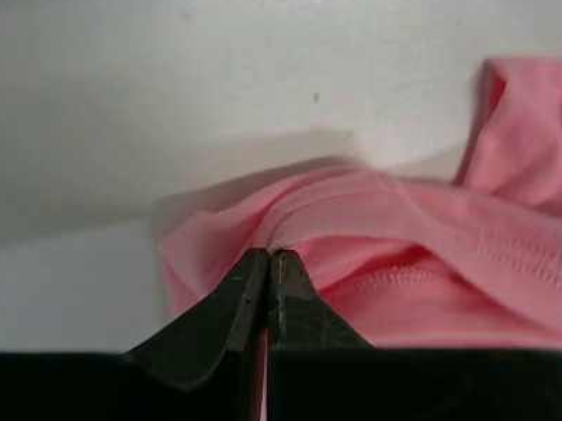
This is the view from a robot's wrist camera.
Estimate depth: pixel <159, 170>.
161 mm
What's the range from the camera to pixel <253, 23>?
149 mm
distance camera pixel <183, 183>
164 mm
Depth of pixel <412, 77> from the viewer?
166 mm
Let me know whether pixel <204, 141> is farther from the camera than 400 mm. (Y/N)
N
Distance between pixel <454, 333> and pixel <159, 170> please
102 mm
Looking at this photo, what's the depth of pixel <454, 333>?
166 mm
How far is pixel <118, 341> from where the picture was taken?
183 mm
